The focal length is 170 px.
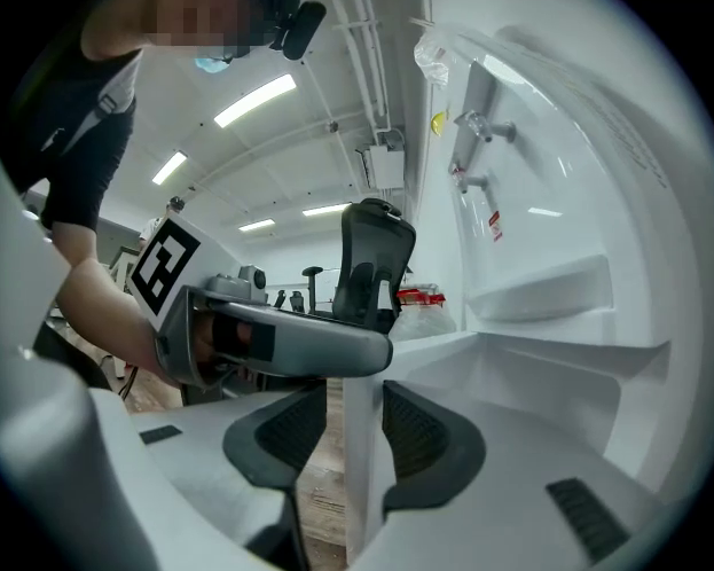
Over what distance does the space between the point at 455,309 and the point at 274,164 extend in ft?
13.060

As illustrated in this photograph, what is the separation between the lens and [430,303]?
622 mm

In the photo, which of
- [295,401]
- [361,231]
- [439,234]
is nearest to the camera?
[295,401]

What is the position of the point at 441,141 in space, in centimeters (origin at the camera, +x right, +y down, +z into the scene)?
(65.7, -113.4, 106.5)

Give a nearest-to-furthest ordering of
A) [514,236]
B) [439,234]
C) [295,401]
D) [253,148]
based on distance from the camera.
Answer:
[295,401] < [514,236] < [439,234] < [253,148]

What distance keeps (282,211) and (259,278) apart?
502.7cm

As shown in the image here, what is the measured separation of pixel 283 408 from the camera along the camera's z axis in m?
0.065

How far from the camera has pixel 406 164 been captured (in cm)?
267.5

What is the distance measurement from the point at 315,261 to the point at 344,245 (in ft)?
14.227

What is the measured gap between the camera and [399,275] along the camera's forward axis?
101.1cm

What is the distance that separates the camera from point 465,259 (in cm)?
29.6

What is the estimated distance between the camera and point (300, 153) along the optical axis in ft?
9.098

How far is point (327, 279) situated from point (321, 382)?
452.2cm

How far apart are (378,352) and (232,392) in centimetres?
10.1

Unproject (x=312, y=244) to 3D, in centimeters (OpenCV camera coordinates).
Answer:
(-135.6, -124.3, 512.4)

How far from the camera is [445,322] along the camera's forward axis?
1.828 feet

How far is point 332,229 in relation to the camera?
16.732ft

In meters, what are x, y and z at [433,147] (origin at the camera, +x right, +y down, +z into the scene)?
(0.715, -1.307, 1.319)

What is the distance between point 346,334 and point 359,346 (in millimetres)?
10

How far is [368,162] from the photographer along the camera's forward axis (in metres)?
2.532

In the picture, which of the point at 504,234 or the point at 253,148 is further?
the point at 253,148

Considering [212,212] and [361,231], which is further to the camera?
[212,212]
